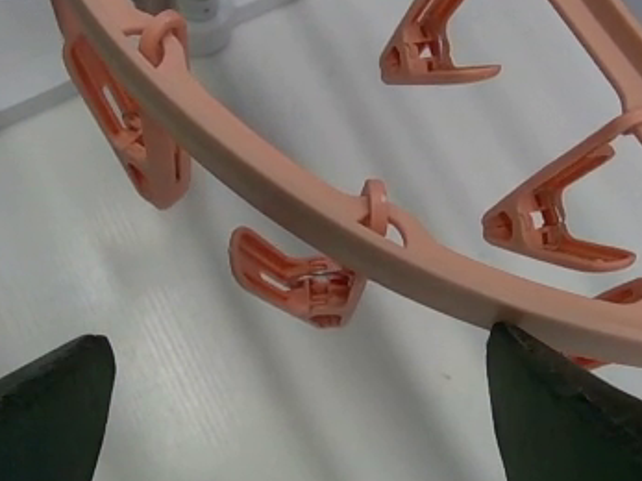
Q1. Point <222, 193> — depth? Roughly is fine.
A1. Roughly 52 centimeters

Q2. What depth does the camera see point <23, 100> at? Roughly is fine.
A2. Roughly 50 centimeters

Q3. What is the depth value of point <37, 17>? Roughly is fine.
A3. Roughly 54 centimeters

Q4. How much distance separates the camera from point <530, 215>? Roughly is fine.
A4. Roughly 17 centimeters

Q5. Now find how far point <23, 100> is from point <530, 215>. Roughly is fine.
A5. Roughly 42 centimeters

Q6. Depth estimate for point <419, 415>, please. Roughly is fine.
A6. Roughly 49 centimeters

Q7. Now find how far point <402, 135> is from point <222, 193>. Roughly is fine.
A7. Roughly 15 centimeters

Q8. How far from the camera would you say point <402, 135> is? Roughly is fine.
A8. Roughly 57 centimeters

